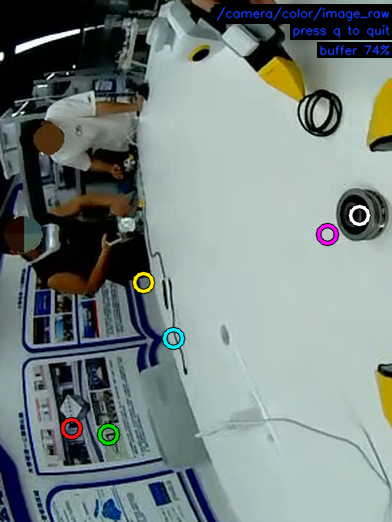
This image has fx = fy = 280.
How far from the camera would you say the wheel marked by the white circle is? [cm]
Around 18.3 centimetres.
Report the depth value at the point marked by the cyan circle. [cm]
Around 102.8 centimetres.
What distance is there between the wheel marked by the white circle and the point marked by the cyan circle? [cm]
Around 92.8 centimetres.
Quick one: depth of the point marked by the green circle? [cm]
Around 170.2 centimetres.
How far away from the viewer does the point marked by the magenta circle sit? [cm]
Around 24.6 centimetres.
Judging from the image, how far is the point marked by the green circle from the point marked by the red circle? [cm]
Around 28.7 centimetres.
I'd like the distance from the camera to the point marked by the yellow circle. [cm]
Around 272.0 centimetres.
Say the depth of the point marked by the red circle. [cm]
Around 166.8 centimetres.
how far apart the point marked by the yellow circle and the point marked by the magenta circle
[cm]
Around 256.4 centimetres.
